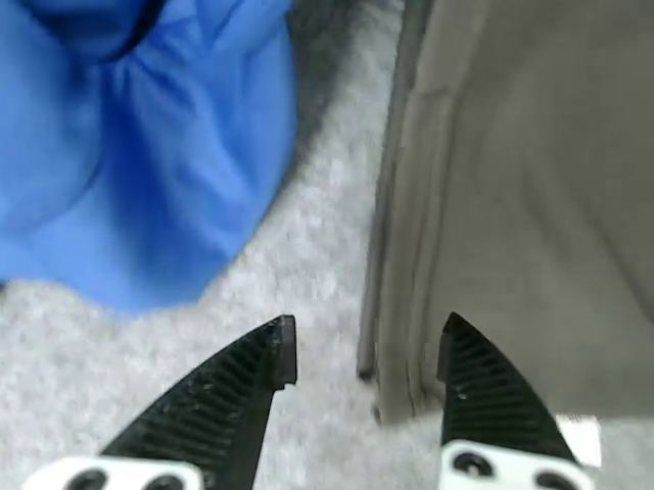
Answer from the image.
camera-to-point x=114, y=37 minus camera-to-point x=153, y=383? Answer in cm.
-6
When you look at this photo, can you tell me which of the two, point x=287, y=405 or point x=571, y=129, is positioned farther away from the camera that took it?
point x=287, y=405
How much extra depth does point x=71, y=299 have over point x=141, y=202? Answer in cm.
4
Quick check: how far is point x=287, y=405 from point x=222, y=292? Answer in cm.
6
